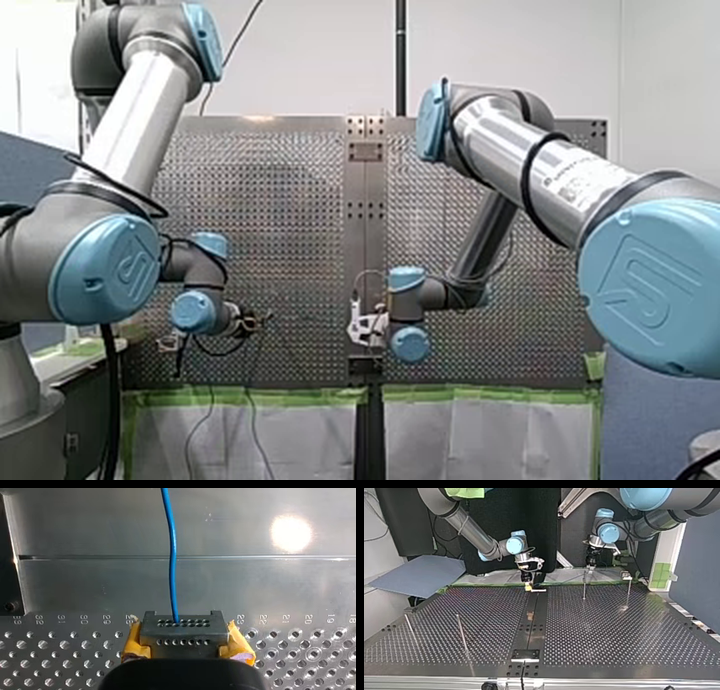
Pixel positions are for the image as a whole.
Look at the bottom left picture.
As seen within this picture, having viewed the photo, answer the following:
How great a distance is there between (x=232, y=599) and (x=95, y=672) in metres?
0.144

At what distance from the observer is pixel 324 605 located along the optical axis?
0.222 m

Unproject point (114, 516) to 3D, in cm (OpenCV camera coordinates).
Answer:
(-5.1, -6.3, 20.1)

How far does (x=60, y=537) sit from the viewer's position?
206 mm

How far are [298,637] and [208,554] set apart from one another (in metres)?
0.113

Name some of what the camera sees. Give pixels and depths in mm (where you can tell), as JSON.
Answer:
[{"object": "grey holed block", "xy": [180, 634], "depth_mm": 120}, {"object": "thin blue cable", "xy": [171, 564]}]

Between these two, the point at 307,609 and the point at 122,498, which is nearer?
the point at 122,498

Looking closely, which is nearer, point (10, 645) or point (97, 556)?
point (97, 556)

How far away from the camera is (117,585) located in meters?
0.217

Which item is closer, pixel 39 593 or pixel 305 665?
pixel 39 593

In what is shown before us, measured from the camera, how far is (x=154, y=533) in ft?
0.672

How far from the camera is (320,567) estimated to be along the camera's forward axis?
21.3 centimetres

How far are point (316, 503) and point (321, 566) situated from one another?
0.167 ft

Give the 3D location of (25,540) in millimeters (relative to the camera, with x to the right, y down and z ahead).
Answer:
(-125, -45, 206)

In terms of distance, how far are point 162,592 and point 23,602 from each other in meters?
0.119

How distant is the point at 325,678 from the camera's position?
0.243 meters

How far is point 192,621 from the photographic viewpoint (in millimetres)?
130

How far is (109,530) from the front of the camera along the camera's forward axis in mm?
204
